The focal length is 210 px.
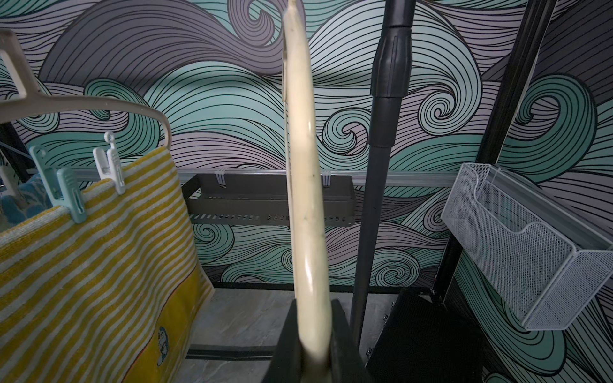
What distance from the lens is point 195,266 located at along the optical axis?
459mm

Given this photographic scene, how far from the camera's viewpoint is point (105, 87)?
510 mm

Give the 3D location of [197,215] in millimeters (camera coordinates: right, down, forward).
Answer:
(-261, 54, 487)

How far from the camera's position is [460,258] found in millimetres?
615

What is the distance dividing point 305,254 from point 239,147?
54.0 centimetres

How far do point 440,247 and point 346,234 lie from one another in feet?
0.974

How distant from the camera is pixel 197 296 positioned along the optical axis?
1.549 ft

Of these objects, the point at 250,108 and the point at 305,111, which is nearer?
the point at 305,111

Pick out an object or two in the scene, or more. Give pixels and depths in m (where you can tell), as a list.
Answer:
- striped towel (99, 248): 0.252 m
- cream hanger (305, 198)

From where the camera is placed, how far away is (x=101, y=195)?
25.3 cm

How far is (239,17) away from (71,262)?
0.467 metres

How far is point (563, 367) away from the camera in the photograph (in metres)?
0.347

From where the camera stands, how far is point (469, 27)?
0.436 m

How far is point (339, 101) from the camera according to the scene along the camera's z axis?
50.3 centimetres

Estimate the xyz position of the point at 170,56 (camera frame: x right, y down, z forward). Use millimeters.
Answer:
(-317, -275, 478)

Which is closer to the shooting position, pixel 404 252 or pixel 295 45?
pixel 295 45

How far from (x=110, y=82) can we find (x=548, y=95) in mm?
931

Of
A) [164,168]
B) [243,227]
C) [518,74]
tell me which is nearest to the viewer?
[164,168]
